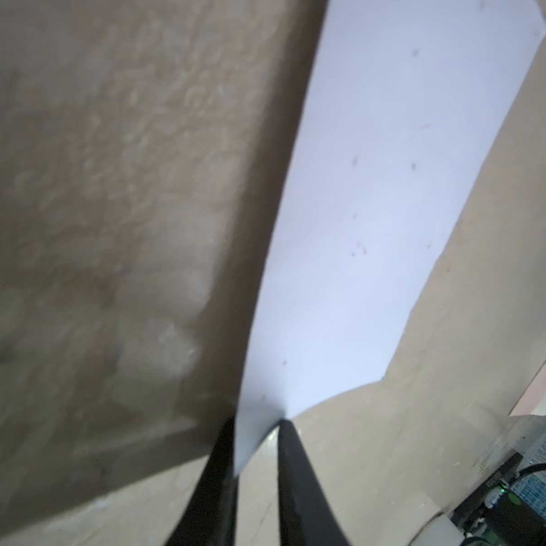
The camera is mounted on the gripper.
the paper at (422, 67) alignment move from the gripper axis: right 4.0cm and up 9.4cm
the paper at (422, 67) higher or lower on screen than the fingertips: higher
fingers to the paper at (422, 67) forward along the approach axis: 2.2cm
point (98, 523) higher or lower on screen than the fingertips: lower
